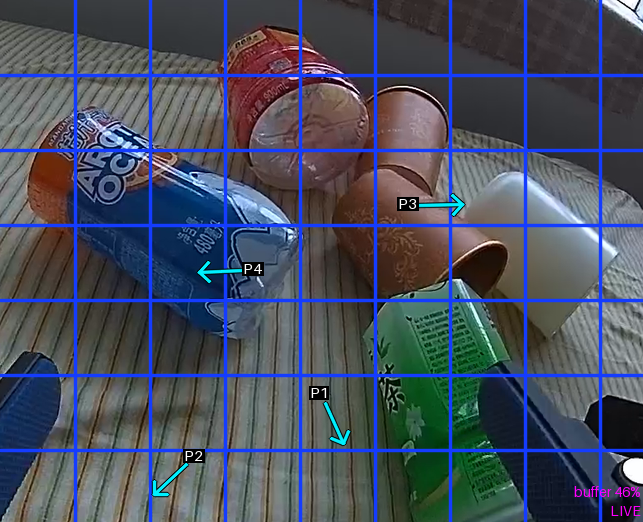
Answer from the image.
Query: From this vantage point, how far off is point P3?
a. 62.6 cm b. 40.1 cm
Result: b. 40.1 cm
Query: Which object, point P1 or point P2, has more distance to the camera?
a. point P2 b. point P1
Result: b. point P1
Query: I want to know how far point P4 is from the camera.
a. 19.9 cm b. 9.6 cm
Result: a. 19.9 cm
